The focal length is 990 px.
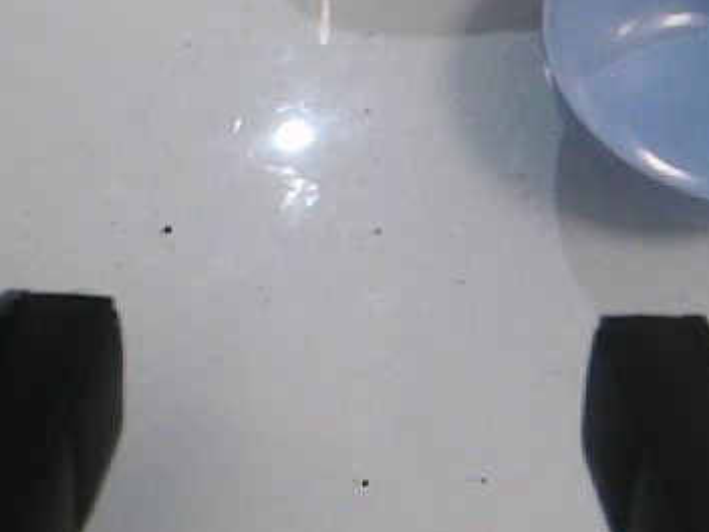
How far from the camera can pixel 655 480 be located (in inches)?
3.36

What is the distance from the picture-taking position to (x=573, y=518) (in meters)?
0.323

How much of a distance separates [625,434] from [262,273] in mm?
272

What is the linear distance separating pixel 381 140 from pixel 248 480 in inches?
5.25

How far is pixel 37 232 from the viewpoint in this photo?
37.0 cm

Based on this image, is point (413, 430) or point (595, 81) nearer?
point (413, 430)

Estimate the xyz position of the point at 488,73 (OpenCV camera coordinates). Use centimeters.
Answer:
(5.4, -7.7, 38.9)

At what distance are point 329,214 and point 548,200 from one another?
0.268 feet

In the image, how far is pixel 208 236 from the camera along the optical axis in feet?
1.199

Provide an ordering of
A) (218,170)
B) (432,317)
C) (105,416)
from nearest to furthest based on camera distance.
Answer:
(105,416) < (432,317) < (218,170)

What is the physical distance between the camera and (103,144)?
0.383m

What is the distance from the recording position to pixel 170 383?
13.59 inches

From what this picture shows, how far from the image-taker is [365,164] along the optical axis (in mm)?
374

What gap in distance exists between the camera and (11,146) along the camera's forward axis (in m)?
0.385

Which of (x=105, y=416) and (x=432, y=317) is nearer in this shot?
(x=105, y=416)

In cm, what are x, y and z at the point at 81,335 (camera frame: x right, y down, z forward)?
(-2.8, 0.7, 10.2)

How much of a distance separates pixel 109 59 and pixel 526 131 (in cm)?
17.1

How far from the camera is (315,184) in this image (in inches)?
14.64

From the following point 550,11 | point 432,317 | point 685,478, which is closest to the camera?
point 685,478

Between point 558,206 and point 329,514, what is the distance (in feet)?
0.444

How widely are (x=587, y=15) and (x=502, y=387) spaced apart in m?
0.142

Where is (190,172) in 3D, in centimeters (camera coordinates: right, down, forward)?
(-6.3, -3.6, 37.6)
